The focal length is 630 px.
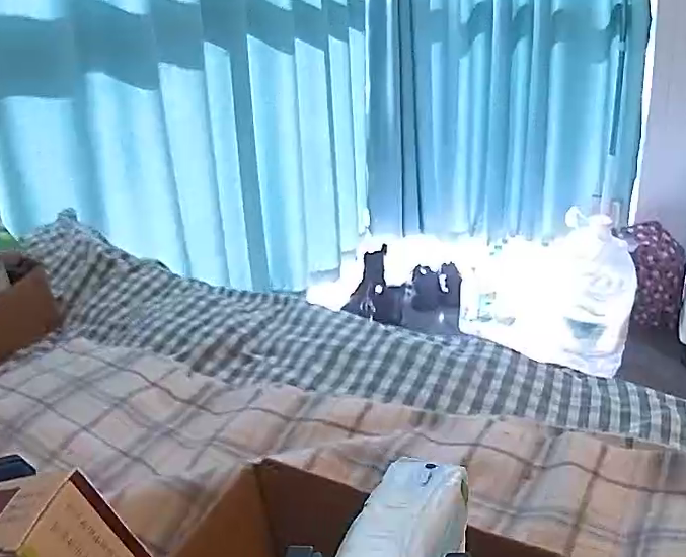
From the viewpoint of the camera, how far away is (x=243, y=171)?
1.610 meters

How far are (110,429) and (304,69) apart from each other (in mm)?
1468

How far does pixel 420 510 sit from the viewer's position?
4.63 inches

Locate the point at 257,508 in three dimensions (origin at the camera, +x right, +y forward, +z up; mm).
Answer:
(-51, 348, -134)

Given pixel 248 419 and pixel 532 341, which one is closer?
pixel 248 419

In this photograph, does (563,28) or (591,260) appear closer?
(591,260)

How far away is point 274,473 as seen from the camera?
0.342 meters

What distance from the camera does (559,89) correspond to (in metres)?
2.062

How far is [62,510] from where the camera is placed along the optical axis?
0.450 ft

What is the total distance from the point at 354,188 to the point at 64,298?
1.516 m

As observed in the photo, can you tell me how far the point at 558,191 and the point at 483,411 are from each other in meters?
1.862

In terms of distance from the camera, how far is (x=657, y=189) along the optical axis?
6.362 feet

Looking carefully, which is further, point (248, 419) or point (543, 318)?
point (543, 318)

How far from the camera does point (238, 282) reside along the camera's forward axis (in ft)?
5.477

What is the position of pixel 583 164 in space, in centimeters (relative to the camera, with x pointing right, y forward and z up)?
(84.7, 211.9, 43.8)

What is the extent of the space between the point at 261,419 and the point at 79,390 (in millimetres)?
176

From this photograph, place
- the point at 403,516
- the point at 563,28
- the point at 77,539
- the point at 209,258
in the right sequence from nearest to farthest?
the point at 403,516, the point at 77,539, the point at 209,258, the point at 563,28

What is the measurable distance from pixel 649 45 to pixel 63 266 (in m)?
1.858

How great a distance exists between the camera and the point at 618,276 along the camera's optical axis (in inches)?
61.22

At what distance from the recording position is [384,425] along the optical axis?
498mm

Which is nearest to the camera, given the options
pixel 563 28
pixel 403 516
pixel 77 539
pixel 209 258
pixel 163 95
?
pixel 403 516

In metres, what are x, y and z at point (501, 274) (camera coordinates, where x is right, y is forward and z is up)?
(0.527, 2.063, 0.021)

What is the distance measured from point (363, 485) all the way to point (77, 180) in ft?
3.098
